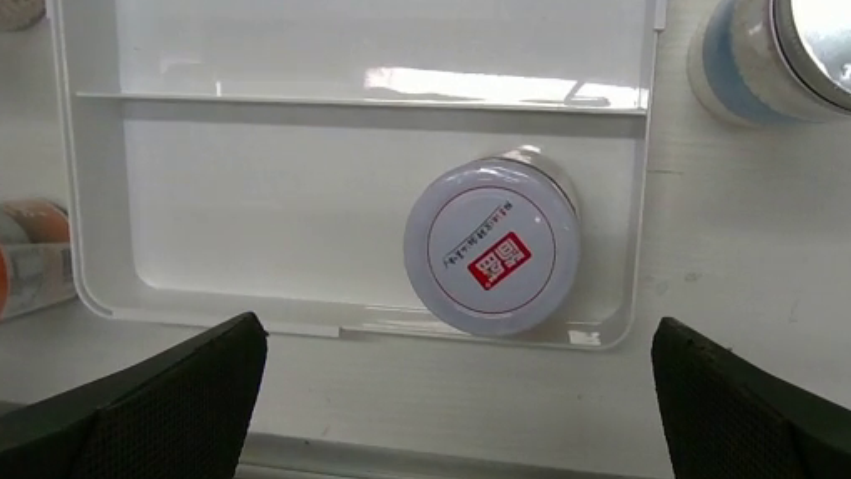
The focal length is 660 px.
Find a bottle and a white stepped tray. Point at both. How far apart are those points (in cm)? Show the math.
Bottle: pixel (10, 254), depth ≈ 30.9 cm
White stepped tray: pixel (301, 32), depth ≈ 31.4 cm
Difference in the image plane ≈ 17.5 cm
Depth difference = 31.4 − 30.9 = 0.5 cm
Straight-line distance = √(difference in the image plane² + depth difference²) = √(17.5² + 0.5²) = 17.5 cm
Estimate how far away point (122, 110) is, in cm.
33.3
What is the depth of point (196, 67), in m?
0.324
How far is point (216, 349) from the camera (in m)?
0.125
